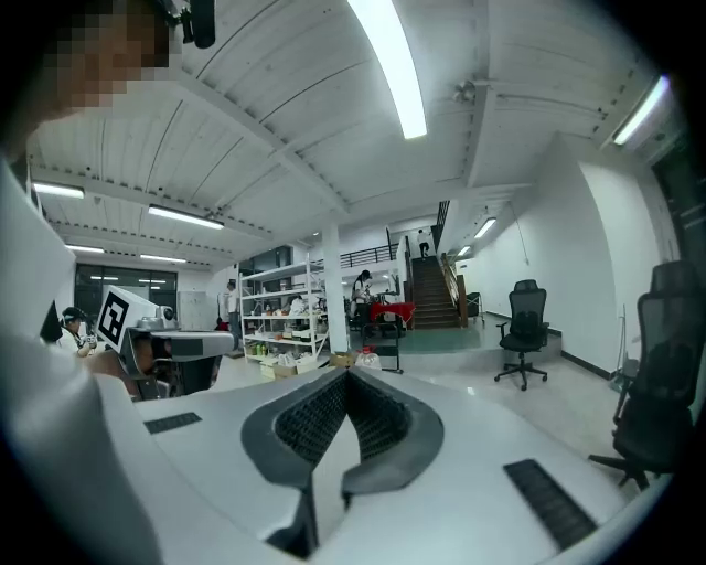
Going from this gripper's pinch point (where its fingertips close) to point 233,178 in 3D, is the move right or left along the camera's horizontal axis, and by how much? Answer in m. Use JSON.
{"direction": "left", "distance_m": 1.531}

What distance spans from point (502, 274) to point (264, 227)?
18.849 ft

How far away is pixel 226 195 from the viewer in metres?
1.969

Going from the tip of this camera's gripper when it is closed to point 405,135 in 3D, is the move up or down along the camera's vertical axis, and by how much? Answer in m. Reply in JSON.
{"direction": "up", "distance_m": 1.275}

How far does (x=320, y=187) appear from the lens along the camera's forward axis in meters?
2.017

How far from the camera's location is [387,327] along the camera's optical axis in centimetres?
439.1

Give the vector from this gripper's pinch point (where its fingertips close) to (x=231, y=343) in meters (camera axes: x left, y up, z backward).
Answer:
(0.142, -0.017, -0.068)

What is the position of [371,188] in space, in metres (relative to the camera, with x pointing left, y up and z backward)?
(-0.296, 1.515, -2.339)

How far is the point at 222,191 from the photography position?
1856 mm

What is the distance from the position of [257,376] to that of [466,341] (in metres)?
3.638

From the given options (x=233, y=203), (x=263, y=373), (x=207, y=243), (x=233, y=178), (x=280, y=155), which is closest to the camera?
(x=280, y=155)

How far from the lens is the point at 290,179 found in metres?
1.957

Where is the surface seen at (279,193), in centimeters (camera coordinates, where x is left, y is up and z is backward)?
(109.3, 141.4, -223.1)

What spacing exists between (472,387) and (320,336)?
2.333m

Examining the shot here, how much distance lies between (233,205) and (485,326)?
18.156 ft

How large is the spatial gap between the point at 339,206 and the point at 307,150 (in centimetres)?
106.2

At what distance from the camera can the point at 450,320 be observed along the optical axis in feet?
12.743

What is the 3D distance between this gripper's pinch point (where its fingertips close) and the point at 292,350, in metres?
3.440

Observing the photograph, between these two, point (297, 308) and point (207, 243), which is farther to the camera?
point (207, 243)

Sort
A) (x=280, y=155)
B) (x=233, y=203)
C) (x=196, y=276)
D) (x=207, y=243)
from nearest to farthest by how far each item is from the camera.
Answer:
(x=280, y=155) < (x=233, y=203) < (x=207, y=243) < (x=196, y=276)

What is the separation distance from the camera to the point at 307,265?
2.504m

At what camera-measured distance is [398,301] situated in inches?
185.26

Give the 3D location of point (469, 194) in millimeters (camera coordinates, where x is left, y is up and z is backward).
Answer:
(-1823, 1431, -2092)

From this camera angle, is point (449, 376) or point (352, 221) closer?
point (449, 376)

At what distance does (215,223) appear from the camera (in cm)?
205.7

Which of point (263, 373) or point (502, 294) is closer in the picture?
point (263, 373)

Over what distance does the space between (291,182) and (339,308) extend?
81.59 inches
